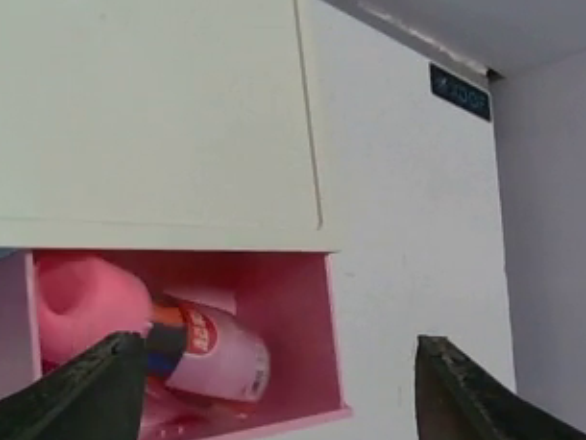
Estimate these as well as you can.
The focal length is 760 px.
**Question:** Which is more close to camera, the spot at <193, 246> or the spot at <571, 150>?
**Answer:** The spot at <193, 246>.

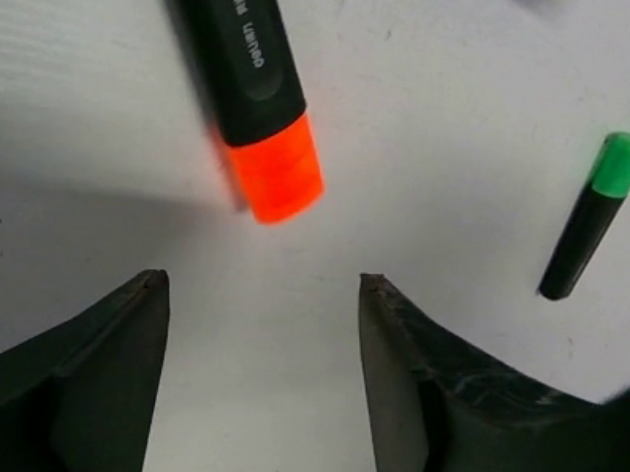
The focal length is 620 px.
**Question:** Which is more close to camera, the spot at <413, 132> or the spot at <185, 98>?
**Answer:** The spot at <185, 98>.

